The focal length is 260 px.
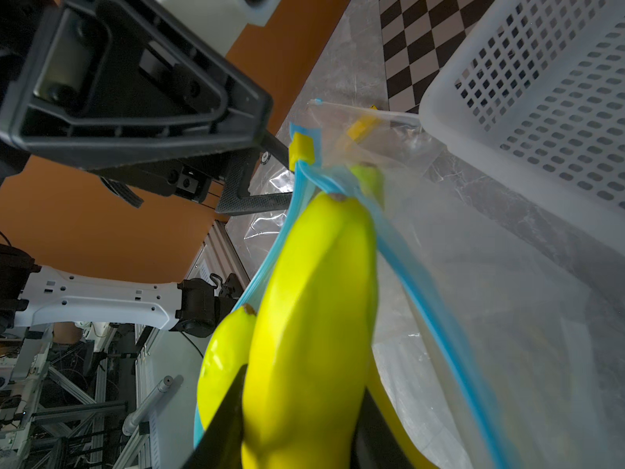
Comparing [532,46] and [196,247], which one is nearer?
[532,46]

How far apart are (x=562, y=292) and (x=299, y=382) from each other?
0.984ft

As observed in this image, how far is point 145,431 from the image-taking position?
2.297ft

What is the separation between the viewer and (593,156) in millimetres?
260

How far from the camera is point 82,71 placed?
0.086 metres

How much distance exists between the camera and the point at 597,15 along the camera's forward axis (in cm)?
27.6

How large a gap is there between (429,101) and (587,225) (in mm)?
165

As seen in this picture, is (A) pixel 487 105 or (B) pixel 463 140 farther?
(A) pixel 487 105

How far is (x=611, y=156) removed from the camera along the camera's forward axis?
254 mm

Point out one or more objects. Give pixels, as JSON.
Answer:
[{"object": "unzipped bag", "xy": [501, 308]}]

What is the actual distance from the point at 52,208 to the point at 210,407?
28.23 inches

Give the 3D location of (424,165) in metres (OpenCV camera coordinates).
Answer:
(0.155, -0.090, 0.374)

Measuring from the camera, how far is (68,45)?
8.3cm

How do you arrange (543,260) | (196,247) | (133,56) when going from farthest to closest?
(196,247), (543,260), (133,56)

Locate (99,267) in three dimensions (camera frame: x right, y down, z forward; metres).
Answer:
(-0.568, 0.080, 0.670)

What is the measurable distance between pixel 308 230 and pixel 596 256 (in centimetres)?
30.8

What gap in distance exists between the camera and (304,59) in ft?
2.176

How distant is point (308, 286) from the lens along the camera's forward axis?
2.50 inches
